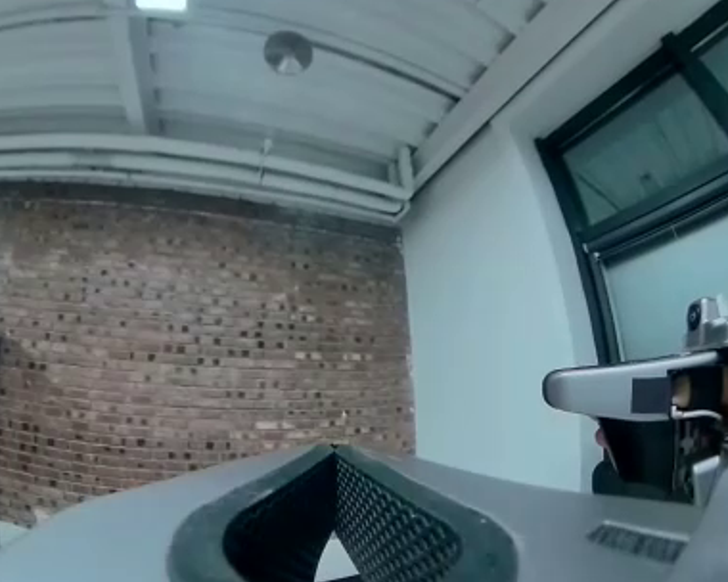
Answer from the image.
- Find the distance between point (539,203) and the camera. Answer in a sentence.
- Measured from the camera, point (539,203) is 1.22 meters away.
- Camera distance of point (215,353)? Answer in a sentence.
- The depth of point (215,353) is 1.41 meters.
- Depth comparison between point (405,437) and point (250,179): which is farther? Answer in a sentence.
- Of point (405,437) and point (250,179), the camera is farther from point (405,437).
- Between point (184,362) and point (370,173), which is further from where the shot was taken? Answer in a sentence.
- Looking at point (370,173) and point (184,362), the one further back is point (370,173).
- What's the as-the-crow-flies distance from point (370,173) to point (215,353)? Answer in a sentence.
- Between point (370,173) and point (215,353), the distance is 1.60 meters.
- What's the z-distance of point (573,129) from the camera? Answer in a sentence.
- Along the camera's viewing axis, point (573,129) is 1.37 meters out.
